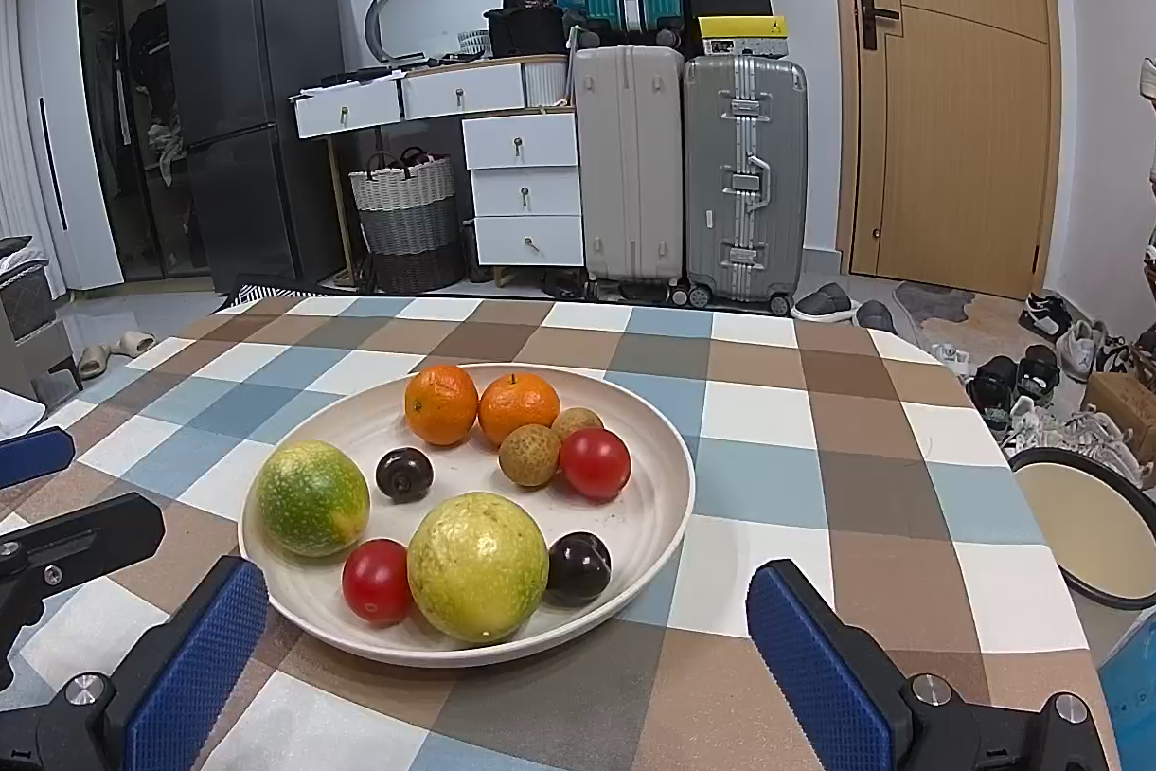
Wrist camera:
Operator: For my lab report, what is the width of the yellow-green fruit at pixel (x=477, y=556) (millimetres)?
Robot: 50
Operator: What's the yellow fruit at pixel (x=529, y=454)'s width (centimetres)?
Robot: 2.9
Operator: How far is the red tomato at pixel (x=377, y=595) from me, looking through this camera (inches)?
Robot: 8.4
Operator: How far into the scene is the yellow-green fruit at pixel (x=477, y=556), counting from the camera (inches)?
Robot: 7.7
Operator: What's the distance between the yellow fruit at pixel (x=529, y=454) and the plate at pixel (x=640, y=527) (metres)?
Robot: 0.065
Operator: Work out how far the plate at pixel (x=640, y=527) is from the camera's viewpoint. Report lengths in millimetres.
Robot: 264
